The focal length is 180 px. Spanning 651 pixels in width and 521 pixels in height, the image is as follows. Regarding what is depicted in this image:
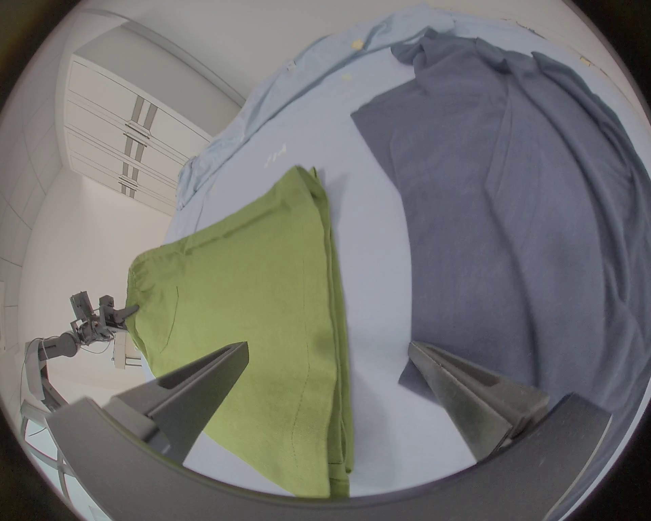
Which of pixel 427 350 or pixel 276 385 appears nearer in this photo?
pixel 427 350

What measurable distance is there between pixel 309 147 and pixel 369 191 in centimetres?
13.2

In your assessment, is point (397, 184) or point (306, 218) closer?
point (397, 184)

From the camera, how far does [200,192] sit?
1.826 ft

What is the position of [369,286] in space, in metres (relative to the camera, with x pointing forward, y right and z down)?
(0.111, 0.028, 0.016)

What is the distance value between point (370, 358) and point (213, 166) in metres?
0.74

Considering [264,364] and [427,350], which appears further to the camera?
[264,364]

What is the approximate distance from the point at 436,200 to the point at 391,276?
2.19 inches

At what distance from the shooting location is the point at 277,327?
0.13m

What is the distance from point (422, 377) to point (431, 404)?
0.02 meters

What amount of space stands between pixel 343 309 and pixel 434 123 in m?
0.16

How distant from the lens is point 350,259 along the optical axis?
0.12 metres

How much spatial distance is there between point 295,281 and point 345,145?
0.15m

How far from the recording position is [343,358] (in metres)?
0.10

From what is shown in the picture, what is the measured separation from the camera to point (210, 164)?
0.55 metres

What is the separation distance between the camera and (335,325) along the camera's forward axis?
10.9cm

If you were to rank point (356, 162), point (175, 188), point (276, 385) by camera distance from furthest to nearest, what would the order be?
point (175, 188), point (356, 162), point (276, 385)

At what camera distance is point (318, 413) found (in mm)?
88

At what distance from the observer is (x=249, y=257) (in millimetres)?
183

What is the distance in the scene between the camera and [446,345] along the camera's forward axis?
7.2cm

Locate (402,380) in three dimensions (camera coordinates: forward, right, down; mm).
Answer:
(80, 42, 65)

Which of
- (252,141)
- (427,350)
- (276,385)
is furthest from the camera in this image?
(252,141)

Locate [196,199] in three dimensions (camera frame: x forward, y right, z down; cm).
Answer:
(55.8, -49.2, -23.4)
